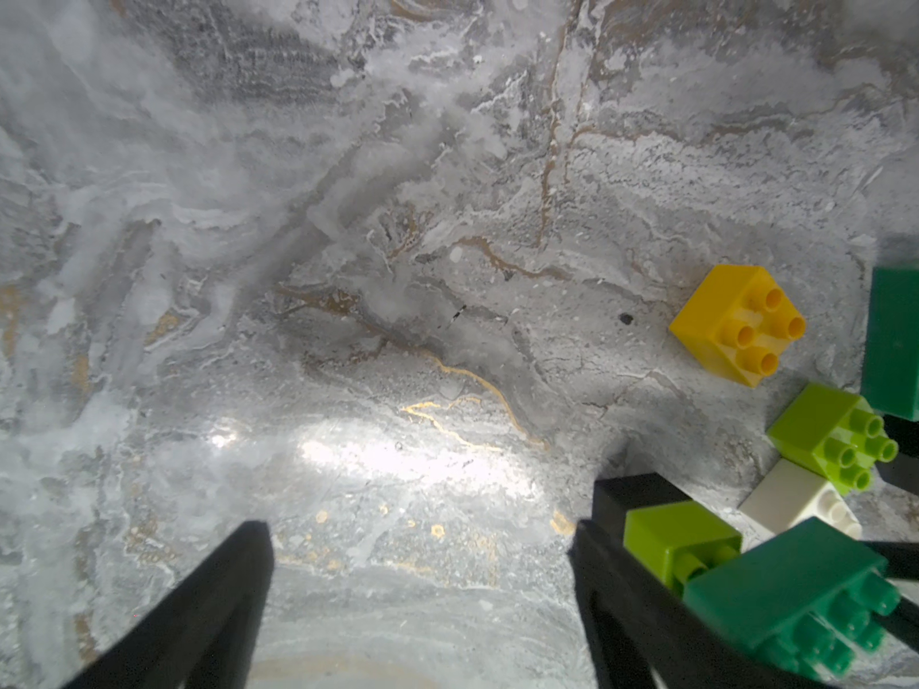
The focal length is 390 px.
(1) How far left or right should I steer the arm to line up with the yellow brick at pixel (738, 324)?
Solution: right by 11.4 cm
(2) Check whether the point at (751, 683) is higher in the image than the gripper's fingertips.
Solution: no
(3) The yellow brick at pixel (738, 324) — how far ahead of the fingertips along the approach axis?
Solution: 6.3 cm
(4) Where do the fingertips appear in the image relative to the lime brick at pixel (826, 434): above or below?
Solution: below
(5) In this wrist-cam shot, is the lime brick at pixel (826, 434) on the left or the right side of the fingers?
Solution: right
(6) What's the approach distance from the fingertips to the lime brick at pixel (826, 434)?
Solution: 6.4 cm
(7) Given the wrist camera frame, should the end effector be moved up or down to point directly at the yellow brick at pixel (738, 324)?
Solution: up
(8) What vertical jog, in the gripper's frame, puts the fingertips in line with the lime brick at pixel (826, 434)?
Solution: down by 2.3 cm
